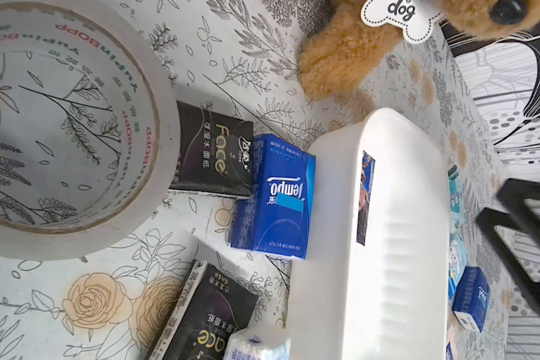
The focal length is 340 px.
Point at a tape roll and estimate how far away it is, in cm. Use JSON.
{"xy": [22, 122], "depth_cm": 15.8}
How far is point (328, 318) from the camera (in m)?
0.22
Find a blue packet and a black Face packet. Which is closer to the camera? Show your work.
Blue packet: at (272, 217), depth ~ 22.3 cm
Black Face packet: at (215, 135), depth ~ 20.1 cm
Depths: 20.1 < 22.3
Closer to the camera: black Face packet
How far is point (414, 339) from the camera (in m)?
0.33
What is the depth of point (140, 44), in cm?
15.1
